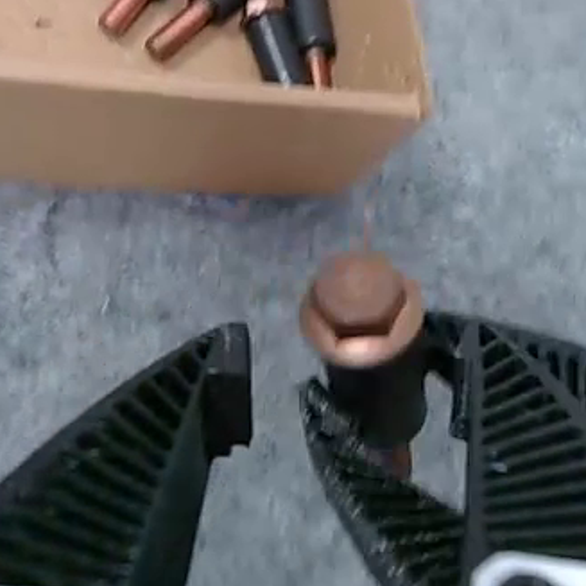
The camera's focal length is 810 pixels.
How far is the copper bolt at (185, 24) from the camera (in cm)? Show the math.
Actual size ≈ 3.2 cm
Endpoints: (151, 56), (210, 2)
Apparent size = √((210 - 151)² + (56 - 2)²) = 80 px
Depth = focal length × actual size / apparent size = 810 × 3.2 / 80 = 32.4 cm
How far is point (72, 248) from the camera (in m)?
0.273
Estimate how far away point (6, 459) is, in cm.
23.9
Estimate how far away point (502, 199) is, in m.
0.339
